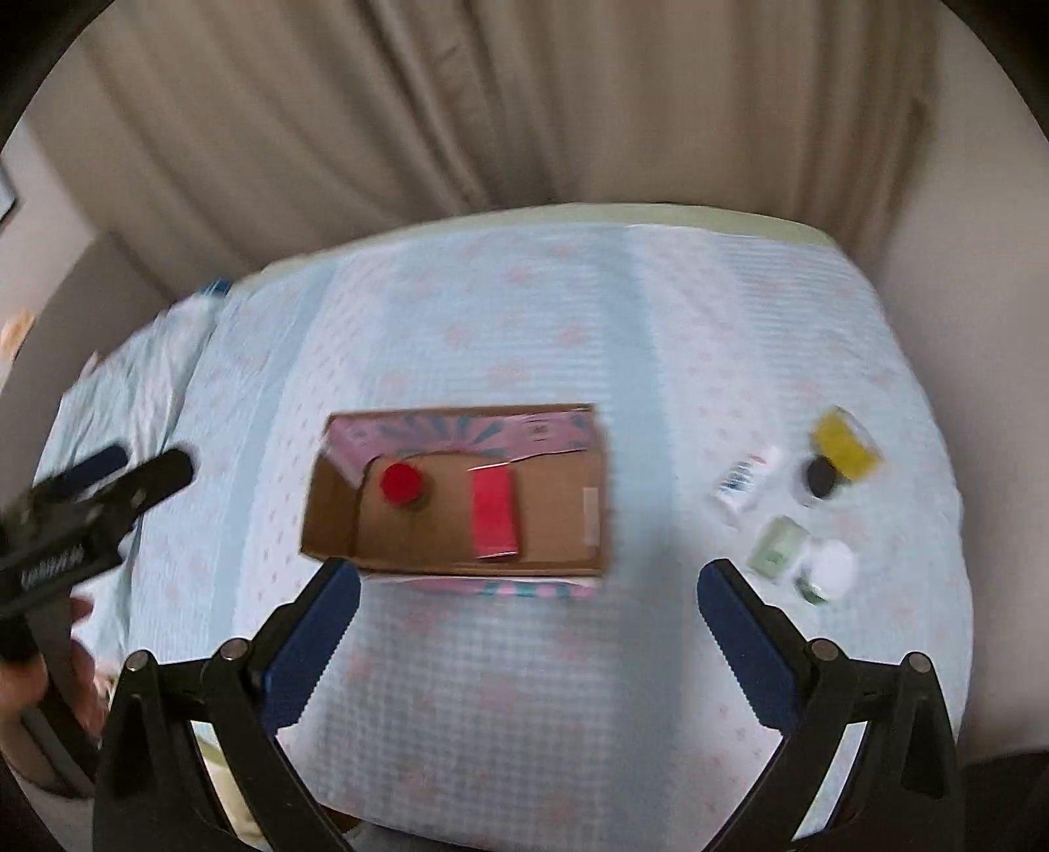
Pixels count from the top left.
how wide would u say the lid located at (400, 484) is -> 5.0 centimeters.
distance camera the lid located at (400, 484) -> 42.2 centimeters.
